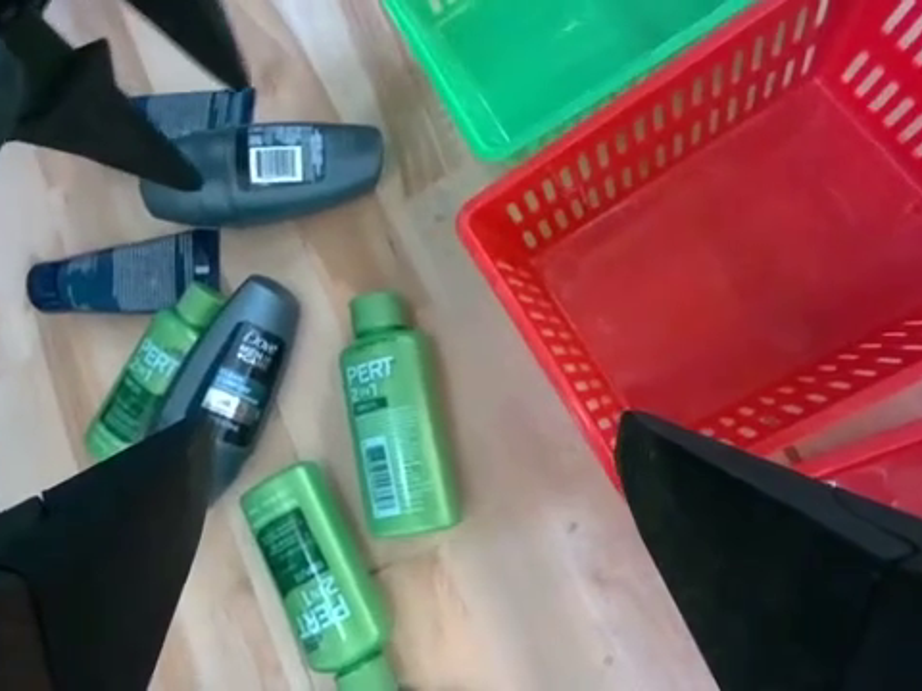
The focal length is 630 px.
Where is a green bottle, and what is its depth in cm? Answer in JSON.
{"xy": [325, 584], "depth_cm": 24.8}
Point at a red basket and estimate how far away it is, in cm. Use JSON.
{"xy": [730, 248], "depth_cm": 23.1}
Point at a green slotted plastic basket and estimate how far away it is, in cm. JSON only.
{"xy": [531, 60], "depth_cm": 26.8}
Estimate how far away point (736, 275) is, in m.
0.23
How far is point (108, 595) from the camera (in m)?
0.07
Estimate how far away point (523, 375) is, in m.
0.26
